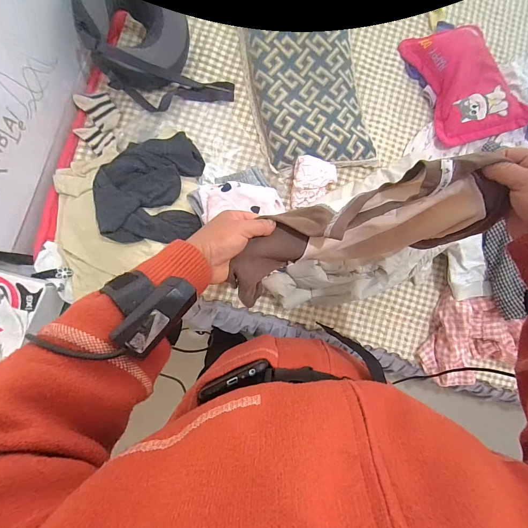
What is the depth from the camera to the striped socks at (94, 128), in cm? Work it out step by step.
Edges: (97, 93), (97, 156)
Actual span across the view: about 14.8 cm
Span in pixels = 156 - 93 = 63 px
Focal length: about 300 px
Distance from the camera = focal length * actual span / span in pixels = 300 * 14.8 / 63 = 70.5 cm
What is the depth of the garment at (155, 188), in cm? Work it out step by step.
Edges: (95, 175), (202, 174)
Actual span across the view: about 23.2 cm
Span in pixels = sqrt((202 - 95)^2 + (175 - 174)^2) = 107 px
Distance from the camera = focal length * actual span / span in pixels = 300 * 23.2 / 107 = 65.0 cm
